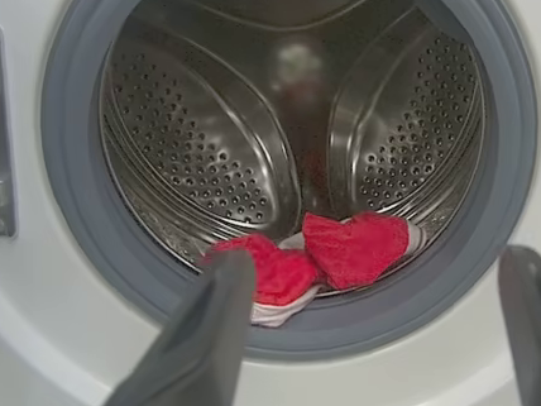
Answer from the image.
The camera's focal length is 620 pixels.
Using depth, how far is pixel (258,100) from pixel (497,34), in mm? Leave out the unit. 422
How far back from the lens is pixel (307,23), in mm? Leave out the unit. 705
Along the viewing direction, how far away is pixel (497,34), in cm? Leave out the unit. 37.7
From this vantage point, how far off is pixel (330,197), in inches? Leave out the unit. 30.7
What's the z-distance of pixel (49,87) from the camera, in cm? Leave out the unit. 40.3
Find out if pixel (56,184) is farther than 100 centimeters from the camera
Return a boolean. False
